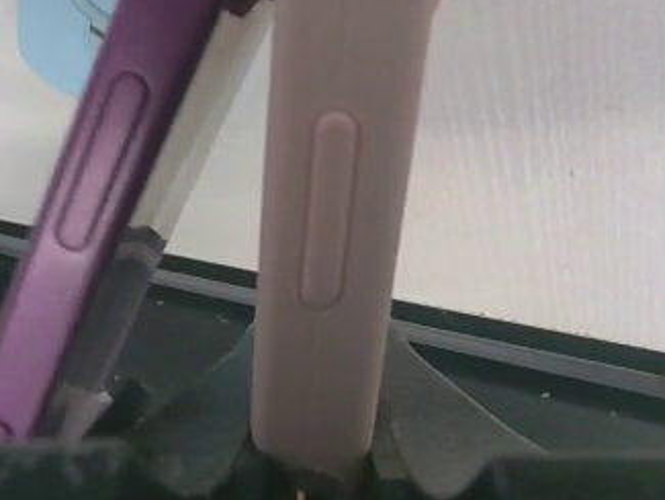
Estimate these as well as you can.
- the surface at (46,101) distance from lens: 12.3 inches.
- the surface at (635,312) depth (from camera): 9.7 inches.
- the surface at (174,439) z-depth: 3.1 inches.
